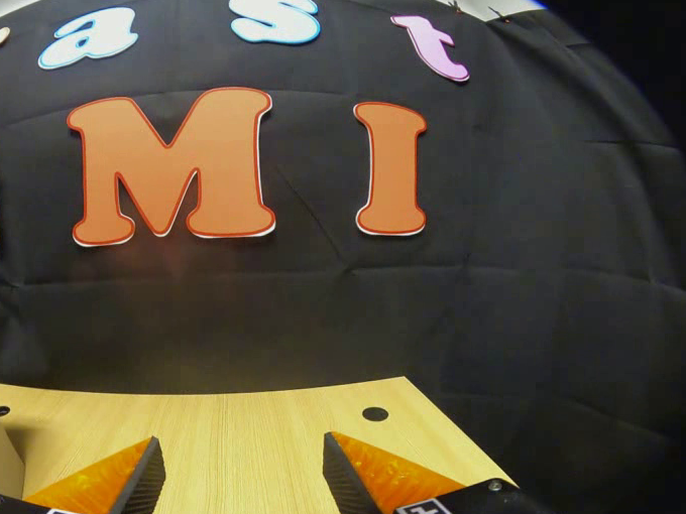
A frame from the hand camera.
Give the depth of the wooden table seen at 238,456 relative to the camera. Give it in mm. About 414 mm from the camera.
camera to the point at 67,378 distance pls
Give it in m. About 0.460 m from the camera.
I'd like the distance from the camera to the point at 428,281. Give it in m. Roughly 0.712 m.
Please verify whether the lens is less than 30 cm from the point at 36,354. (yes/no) No
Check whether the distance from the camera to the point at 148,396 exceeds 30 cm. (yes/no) Yes
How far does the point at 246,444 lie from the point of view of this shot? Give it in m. Close to 0.449 m.
